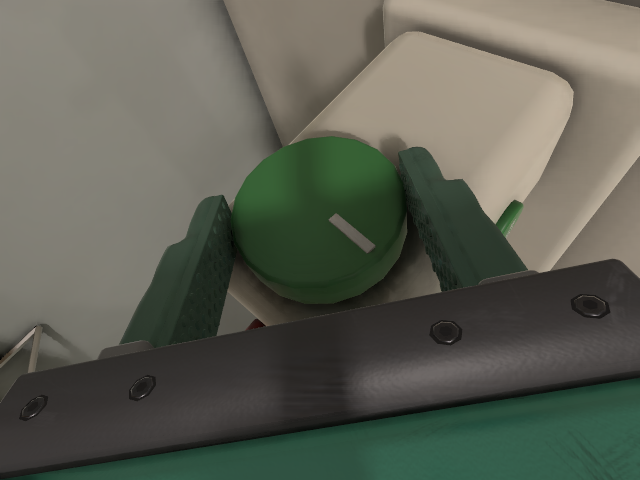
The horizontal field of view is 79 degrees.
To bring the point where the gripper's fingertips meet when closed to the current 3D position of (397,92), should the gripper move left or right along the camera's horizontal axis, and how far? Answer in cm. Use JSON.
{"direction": "right", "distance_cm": 4.1}

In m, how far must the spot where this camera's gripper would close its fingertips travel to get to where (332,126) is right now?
0.054

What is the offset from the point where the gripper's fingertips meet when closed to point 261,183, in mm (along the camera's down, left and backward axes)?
(-5, 21, -3)

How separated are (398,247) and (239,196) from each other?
6.5 cm

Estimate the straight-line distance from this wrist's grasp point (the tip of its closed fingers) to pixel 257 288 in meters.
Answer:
0.044

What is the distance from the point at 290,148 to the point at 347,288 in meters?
0.064

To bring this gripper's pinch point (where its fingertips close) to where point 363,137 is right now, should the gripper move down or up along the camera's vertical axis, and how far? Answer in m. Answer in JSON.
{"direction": "up", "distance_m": 0.031}

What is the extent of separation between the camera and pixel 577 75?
183mm

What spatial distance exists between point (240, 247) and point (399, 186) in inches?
2.45

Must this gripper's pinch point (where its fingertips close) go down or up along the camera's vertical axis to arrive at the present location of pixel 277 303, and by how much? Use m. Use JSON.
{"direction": "down", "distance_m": 0.043}

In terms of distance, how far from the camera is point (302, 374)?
2.33 inches

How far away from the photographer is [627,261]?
0.319 metres

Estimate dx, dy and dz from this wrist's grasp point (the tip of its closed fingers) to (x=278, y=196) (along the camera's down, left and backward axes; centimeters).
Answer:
(0.1, 1.4, 0.2)

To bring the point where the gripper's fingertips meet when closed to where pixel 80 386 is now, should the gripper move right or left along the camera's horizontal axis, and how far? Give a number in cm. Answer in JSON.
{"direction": "left", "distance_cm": 4.0}

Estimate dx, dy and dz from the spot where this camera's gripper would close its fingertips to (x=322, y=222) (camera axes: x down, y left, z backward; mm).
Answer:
(11, -3, 12)

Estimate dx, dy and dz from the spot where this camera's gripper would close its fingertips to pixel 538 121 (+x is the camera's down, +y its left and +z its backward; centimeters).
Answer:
(-3.4, -9.8, -1.8)

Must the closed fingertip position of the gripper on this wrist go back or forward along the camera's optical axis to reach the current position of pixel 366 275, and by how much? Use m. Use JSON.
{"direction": "back", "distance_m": 0.019}

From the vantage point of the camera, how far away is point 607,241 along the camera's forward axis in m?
0.317

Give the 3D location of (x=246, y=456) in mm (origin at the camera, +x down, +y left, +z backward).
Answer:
(28, 10, -51)

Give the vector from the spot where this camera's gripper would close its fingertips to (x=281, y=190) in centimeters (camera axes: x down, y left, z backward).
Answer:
(-0.2, 1.3, 0.1)
